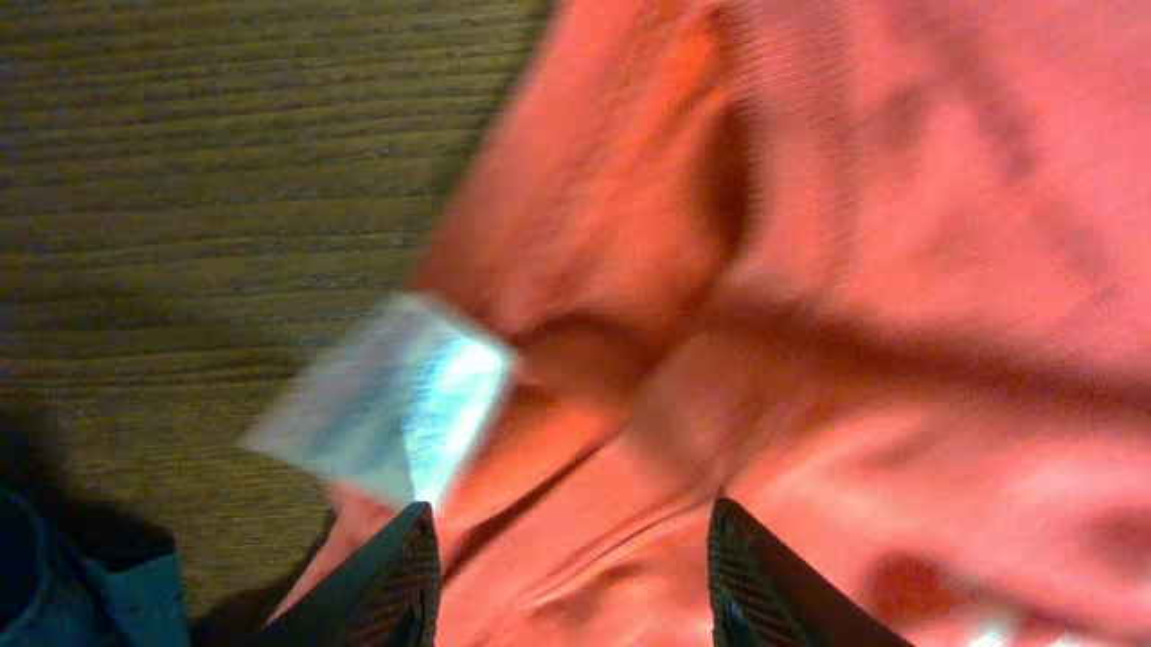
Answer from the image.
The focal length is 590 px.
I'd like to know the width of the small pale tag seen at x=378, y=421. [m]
0.038 m
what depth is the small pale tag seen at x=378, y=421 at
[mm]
126 mm
